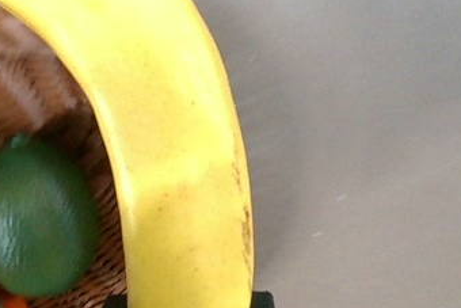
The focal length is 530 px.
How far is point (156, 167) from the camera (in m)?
0.13
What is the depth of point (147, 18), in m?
0.13
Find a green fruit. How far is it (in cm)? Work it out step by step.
Position in the image: (34, 206)
Edge pixels: (27, 137), (43, 294)
Apparent span = √((43 − 27)² + (294 − 137)²) = 158 px
Actual span ≈ 8.0 cm
Distance from the camera = focal length × actual span ÷ apparent span = 530 × 8.0 ÷ 158 = 26.8 cm
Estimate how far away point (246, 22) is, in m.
0.29
